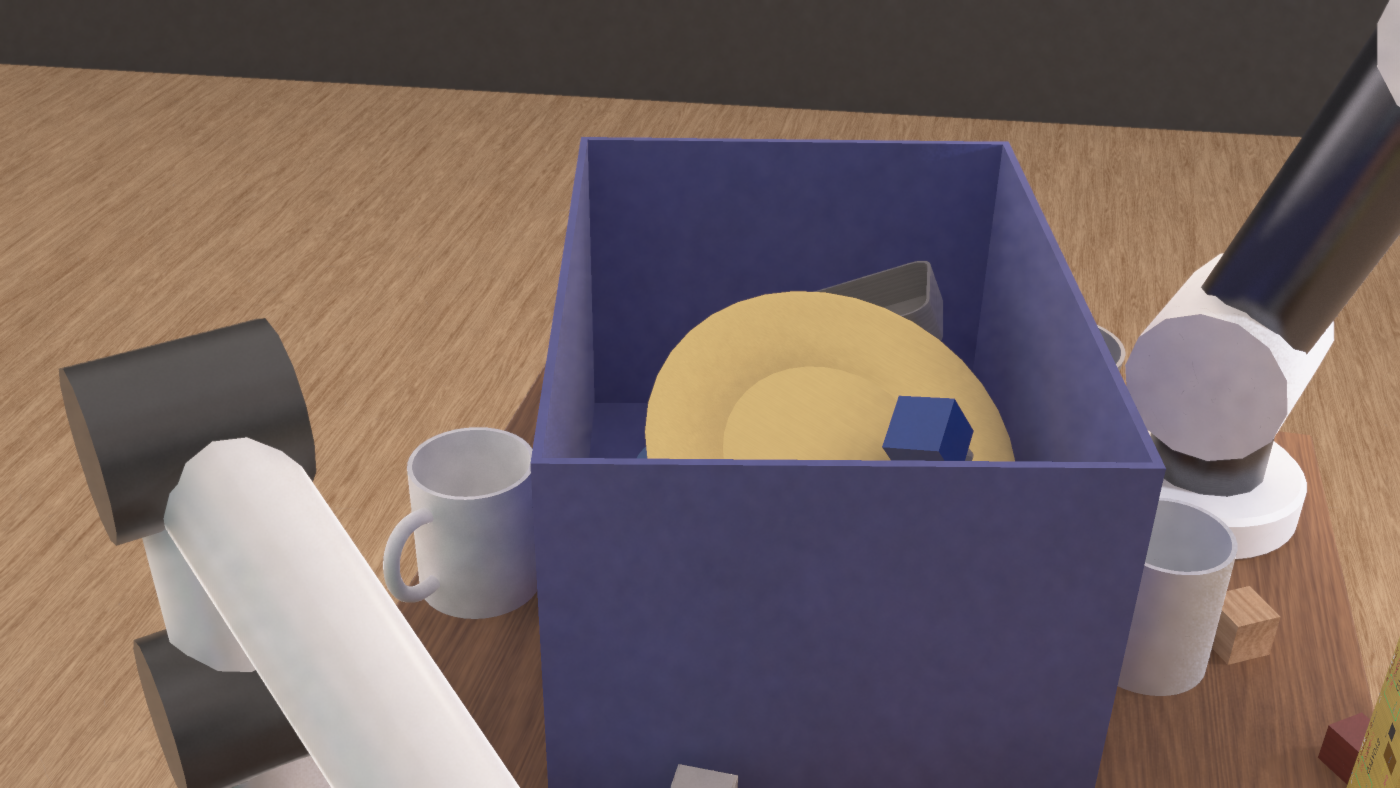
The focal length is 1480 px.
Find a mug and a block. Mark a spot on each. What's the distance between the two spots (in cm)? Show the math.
Mug: pixel (468, 533), depth ~ 89.5 cm
Block: pixel (927, 430), depth ~ 83.9 cm
Difference across the image ~ 27.7 cm
Depth difference = 89.5 - 83.9 = 5.6 cm
Straight-line distance = sqrt(difference across the image**2 + depth difference**2) = sqrt(27.7**2 + 5.6**2) = 28.3 cm
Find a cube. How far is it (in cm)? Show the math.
Position in the image: (1245, 627)
Opposite edges: (1238, 661), (1256, 593)
Apparent size = sqrt((1256 - 1238)**2 + (661 - 593)**2) = 70 px
Actual size ~ 4.3 cm
Depth = focal length * actual size / apparent size = 1480 * 4.3 / 70 = 90.9 cm
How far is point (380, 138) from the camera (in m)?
3.150
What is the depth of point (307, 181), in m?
2.956
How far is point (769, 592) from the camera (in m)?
0.736
